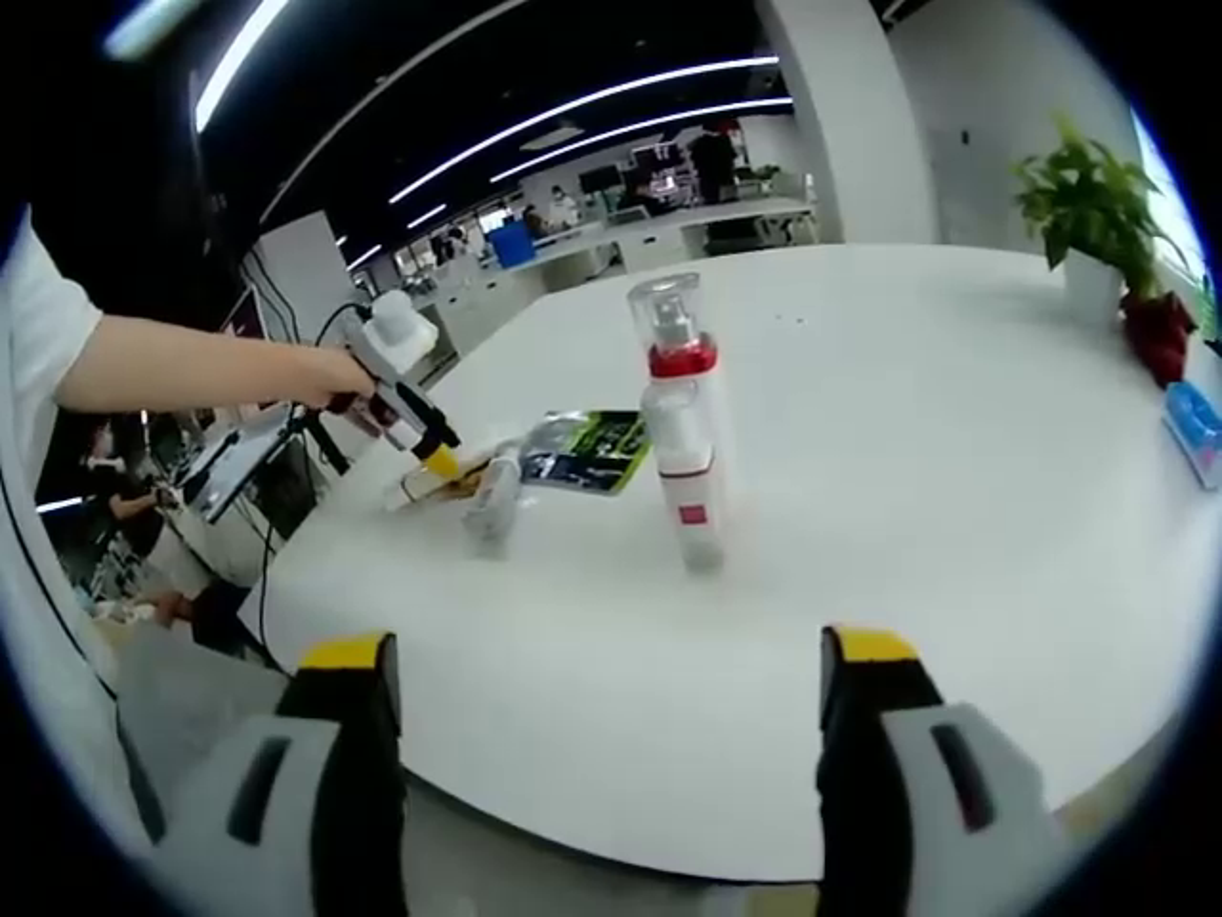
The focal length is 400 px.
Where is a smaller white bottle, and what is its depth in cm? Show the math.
Pixel: (676, 419)
Edges: (661, 480), (720, 465)
Apparent size = sqrt((720 - 661)^2 + (480 - 465)^2) = 61 px
Real size ≈ 3.2 cm
Depth = focal length * real size / apparent size = 400 * 3.2 / 61 = 21.0 cm
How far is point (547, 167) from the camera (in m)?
4.513
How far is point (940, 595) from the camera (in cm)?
16.3
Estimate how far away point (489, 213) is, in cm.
471.2
